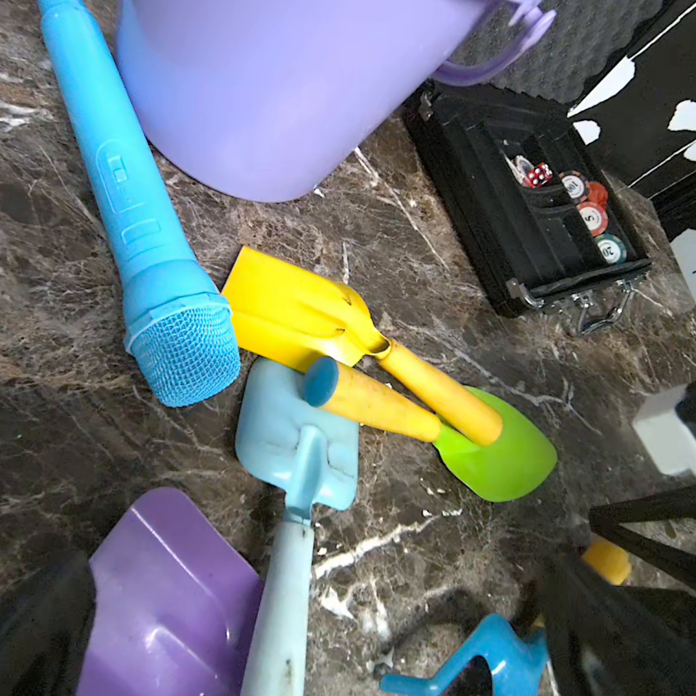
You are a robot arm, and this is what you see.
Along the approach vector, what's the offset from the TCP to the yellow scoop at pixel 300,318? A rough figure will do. 166 mm.
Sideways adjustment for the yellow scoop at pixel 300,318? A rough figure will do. 7 mm left.
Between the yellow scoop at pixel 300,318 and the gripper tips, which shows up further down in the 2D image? The gripper tips.
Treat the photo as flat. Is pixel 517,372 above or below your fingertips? Above.
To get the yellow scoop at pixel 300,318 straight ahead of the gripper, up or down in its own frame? Down.
